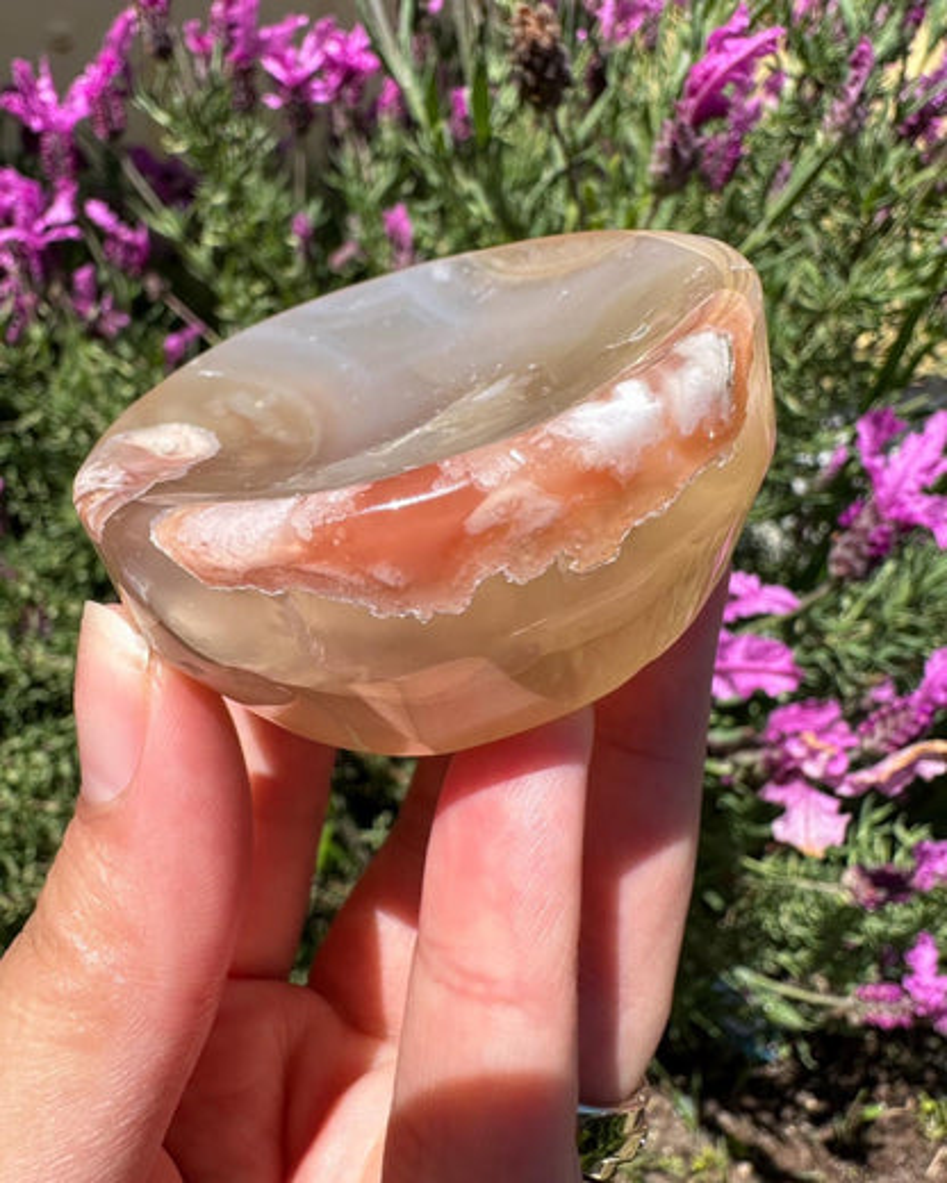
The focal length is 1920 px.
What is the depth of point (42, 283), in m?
0.33
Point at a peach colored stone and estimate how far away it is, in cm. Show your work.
Location: (445, 485)
Edges: (124, 594), (766, 376)
Apparent size = √((766 − 124)² + (594 − 376)²) = 678 px
True size ≈ 6.4 cm
Distance from the camera = focal length × true size ÷ apparent size = 1920 × 6.4 ÷ 678 = 18.1 cm
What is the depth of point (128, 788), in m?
0.19
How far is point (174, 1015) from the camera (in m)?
0.19
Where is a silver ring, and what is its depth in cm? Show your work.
Location: (611, 1136)
Edges: (583, 1179), (647, 1086)
Apparent size = √((647 − 583)² + (1179 − 1086)²) = 113 px
True size ≈ 1.4 cm
Distance from the camera = focal length × true size ÷ apparent size = 1920 × 1.4 ÷ 113 = 23.8 cm
